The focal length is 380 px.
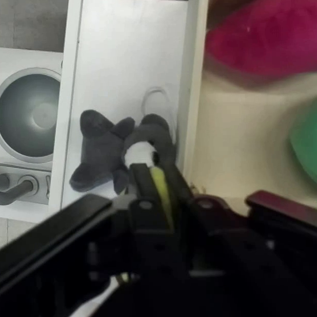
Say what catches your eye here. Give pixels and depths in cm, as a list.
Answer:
- grey toy [100, 155]: 22.2 cm
- basket [196, 68]: 18.9 cm

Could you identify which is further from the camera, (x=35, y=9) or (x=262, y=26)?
(x=35, y=9)

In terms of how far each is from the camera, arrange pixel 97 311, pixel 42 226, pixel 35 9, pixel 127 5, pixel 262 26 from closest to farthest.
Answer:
pixel 97 311 < pixel 42 226 < pixel 262 26 < pixel 127 5 < pixel 35 9

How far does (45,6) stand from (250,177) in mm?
931

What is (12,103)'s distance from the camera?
0.604m

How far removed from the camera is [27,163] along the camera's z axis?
604mm

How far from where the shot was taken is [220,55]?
0.218 m

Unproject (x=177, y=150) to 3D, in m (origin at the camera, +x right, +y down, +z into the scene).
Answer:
(0.010, -0.004, 0.227)

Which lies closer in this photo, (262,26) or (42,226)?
(42,226)

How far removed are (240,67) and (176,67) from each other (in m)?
0.044

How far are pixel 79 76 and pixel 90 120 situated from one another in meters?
0.043

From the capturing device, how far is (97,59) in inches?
9.67

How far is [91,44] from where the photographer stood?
245mm

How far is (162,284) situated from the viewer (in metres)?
0.084

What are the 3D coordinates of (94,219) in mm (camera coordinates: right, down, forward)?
(-20, 19, 115)

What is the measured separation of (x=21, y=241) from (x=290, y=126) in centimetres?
19.3

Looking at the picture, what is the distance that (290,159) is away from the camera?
25.0 cm

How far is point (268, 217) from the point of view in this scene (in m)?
0.127
